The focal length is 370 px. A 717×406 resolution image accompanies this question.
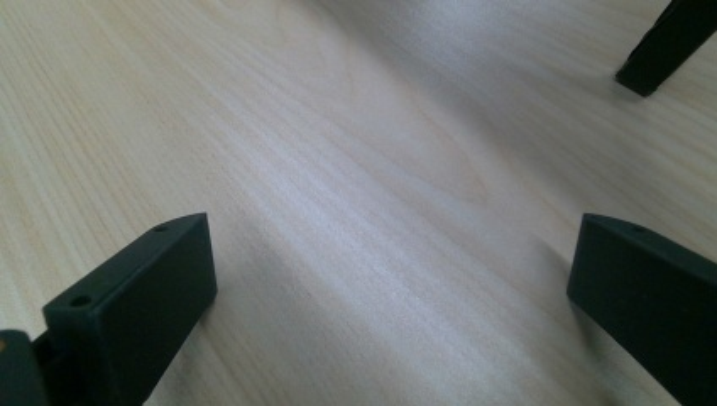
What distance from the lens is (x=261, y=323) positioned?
3.37 inches

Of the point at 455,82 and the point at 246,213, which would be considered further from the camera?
the point at 455,82

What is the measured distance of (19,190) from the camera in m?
0.102

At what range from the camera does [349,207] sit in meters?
0.101

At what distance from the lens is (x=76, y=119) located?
0.115 meters

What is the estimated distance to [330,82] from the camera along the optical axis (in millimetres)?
124

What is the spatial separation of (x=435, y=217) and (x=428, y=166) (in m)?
0.017

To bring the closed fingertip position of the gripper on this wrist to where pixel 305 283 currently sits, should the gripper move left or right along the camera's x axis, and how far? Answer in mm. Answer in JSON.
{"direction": "left", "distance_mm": 22}

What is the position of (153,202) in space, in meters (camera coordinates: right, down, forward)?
(-0.057, 0.000, 0.101)

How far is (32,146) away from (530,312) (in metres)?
0.147

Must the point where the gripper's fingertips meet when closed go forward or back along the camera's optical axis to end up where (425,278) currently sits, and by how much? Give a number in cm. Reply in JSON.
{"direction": "back", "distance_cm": 2.1}

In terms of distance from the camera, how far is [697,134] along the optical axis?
11.5 cm

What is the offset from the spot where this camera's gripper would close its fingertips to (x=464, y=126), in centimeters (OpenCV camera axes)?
(2.5, -3.1, 0.3)

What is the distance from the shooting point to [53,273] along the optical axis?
0.299 feet

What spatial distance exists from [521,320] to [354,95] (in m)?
0.083

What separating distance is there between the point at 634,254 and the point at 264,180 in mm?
87

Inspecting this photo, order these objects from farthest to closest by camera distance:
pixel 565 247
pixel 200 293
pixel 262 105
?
pixel 262 105 → pixel 565 247 → pixel 200 293

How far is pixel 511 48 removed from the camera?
134 mm

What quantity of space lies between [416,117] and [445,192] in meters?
0.028

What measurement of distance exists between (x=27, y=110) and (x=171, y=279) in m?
0.098

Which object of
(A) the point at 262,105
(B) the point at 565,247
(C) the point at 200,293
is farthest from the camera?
(A) the point at 262,105

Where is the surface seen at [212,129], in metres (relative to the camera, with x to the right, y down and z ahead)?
(-0.045, -0.023, 0.114)

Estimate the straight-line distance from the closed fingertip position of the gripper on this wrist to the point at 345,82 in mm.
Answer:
51

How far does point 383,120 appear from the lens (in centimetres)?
11.6

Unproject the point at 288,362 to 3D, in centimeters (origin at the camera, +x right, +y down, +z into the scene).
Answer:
(-1.6, 3.6, 8.2)

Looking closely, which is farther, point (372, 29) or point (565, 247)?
point (372, 29)

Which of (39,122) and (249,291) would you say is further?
(39,122)
